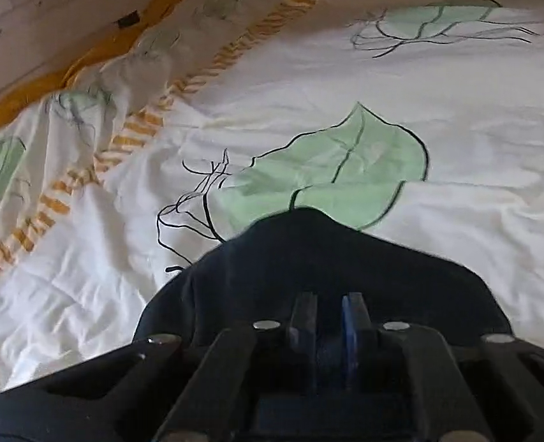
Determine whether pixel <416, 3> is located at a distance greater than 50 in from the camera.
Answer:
No.
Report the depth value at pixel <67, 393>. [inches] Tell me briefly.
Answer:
The camera is 2.9 in from pixel <67, 393>.
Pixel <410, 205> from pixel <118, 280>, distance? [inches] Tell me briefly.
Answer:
It comes to 11.2 in.
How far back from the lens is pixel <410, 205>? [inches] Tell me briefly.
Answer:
I'd say 15.8 in.
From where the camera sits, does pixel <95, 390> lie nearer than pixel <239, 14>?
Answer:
Yes.
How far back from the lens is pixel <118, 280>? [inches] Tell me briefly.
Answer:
About 17.6 in.
